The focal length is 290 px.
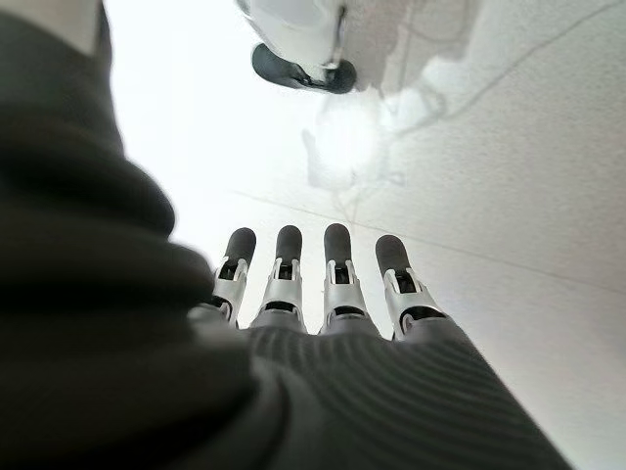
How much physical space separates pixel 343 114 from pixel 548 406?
0.795 meters

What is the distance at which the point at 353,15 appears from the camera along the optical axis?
1.497 feet

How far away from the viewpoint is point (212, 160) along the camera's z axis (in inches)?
24.25

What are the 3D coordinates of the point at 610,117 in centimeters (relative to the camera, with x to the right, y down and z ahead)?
(50.4, -18.6, 43.2)

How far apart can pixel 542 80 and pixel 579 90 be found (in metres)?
0.059

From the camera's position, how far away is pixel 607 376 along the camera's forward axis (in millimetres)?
576

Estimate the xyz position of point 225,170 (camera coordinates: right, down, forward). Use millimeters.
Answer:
(-131, -142, 617)

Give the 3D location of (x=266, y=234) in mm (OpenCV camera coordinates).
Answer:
(-47, -7, 655)

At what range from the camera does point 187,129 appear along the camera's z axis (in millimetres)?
602

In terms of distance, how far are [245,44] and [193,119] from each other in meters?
0.173

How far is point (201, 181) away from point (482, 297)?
0.648 m

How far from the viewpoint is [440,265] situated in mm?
595

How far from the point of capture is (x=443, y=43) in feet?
1.448

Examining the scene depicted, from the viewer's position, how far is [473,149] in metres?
0.498

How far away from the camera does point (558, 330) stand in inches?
22.96

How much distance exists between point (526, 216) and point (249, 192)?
1.728 ft

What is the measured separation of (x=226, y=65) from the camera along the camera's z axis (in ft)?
1.763

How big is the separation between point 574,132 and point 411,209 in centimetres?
26.7
